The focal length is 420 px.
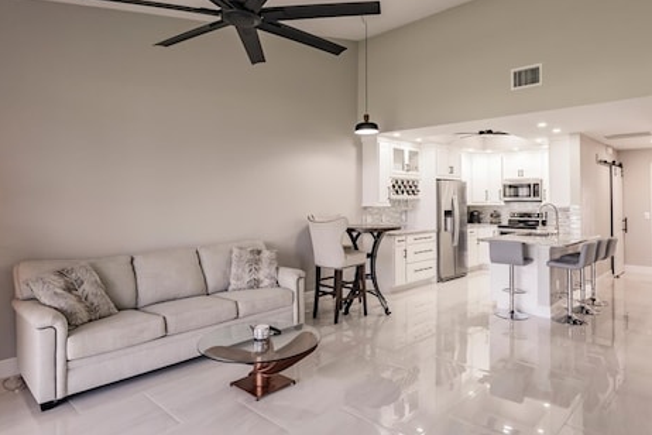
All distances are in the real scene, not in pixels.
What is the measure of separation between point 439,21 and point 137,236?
4417 mm

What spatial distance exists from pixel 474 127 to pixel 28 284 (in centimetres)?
501

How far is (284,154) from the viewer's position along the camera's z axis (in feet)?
18.1

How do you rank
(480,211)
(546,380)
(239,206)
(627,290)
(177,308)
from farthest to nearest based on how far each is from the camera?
(480,211) > (627,290) > (239,206) > (177,308) > (546,380)

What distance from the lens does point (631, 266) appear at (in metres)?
7.69

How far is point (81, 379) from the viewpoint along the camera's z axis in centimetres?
325

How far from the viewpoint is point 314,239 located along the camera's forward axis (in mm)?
5131

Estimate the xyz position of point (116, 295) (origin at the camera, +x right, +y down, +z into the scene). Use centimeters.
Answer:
(-186, 69, 395)

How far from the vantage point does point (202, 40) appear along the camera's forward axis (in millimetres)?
4713

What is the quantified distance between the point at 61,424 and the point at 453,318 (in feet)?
12.6

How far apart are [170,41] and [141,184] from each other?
5.78 feet

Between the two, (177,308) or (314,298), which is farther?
(314,298)

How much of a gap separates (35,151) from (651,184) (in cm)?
951

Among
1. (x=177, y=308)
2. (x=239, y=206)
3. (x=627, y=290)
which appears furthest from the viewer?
(x=627, y=290)

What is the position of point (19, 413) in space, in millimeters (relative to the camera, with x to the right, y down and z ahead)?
(-2108, 1343, 3143)

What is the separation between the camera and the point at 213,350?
312cm

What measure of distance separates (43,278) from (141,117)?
177cm

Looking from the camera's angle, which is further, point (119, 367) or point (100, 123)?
point (100, 123)

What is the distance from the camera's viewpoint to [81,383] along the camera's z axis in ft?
10.7

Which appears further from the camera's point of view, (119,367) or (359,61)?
(359,61)

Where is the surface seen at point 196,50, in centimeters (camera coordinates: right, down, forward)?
(-142, -187, 466)

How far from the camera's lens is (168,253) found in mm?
4362

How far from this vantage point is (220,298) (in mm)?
4142
